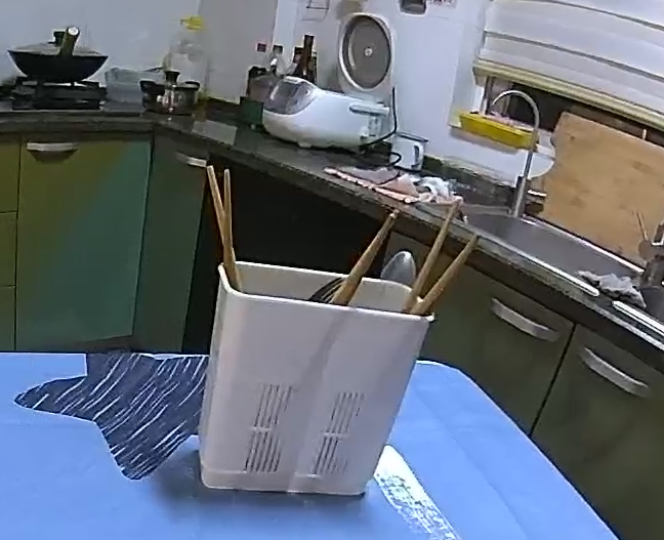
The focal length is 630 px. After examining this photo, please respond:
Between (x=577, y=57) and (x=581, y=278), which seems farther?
(x=577, y=57)

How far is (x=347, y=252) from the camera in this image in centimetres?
129.0

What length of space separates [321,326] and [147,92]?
174.5 centimetres

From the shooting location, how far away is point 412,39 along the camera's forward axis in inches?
70.64

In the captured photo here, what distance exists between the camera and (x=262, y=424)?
1.408ft

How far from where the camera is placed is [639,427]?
863 mm

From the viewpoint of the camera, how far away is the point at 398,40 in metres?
1.832

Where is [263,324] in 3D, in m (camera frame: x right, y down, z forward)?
(-0.043, 0.034, 0.397)

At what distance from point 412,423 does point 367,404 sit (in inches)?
7.24

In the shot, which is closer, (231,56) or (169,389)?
(169,389)

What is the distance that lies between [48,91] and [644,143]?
1628 mm

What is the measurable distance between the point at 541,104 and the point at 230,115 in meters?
1.067

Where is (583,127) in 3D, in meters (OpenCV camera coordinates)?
(0.649, -0.372, 1.487)

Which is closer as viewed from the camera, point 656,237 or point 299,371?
point 299,371

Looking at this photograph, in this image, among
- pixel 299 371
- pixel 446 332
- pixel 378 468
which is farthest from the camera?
pixel 446 332

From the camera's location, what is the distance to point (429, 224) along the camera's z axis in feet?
3.701

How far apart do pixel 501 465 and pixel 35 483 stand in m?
0.424

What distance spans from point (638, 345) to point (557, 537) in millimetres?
471

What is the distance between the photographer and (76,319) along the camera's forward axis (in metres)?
1.826

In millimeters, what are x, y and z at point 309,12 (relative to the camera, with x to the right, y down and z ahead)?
(-31, -885, 2057)

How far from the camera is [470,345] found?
1.091 meters

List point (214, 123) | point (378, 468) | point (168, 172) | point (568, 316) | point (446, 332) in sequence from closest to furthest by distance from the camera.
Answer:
point (378, 468)
point (568, 316)
point (446, 332)
point (168, 172)
point (214, 123)

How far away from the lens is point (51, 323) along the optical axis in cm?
176.7
